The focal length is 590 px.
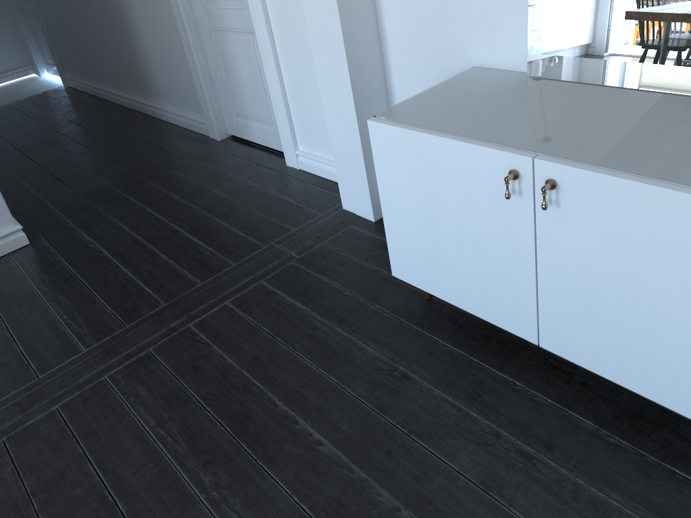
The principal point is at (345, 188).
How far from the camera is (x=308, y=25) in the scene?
2.51 meters

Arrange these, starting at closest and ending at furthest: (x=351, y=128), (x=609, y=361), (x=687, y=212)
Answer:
(x=687, y=212)
(x=609, y=361)
(x=351, y=128)

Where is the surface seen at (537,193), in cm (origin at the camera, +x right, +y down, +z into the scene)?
(49, 1, 150)

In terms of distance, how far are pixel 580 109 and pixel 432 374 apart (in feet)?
22.0

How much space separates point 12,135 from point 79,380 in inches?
145

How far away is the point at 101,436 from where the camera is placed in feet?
6.16

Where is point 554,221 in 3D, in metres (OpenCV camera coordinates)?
(0.53, 0.08, 1.50)

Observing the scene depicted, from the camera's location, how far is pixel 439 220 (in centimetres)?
183

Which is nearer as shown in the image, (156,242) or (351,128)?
(351,128)

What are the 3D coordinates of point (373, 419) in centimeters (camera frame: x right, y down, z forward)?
(8, 68, 175)

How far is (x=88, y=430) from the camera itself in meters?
1.91

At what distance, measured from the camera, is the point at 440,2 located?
7.19 ft

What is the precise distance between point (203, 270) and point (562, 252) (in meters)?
1.65

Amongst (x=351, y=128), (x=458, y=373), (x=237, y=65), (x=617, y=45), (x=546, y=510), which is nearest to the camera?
(x=546, y=510)

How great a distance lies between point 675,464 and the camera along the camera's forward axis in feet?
4.83

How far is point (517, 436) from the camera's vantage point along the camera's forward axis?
162cm

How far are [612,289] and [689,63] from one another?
658 mm

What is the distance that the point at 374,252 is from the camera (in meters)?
2.54

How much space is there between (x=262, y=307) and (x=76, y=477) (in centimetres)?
84

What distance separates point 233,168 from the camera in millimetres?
3622

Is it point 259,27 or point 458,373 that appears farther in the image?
point 259,27

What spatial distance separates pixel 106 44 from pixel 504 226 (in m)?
4.39

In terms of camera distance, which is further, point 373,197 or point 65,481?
point 373,197
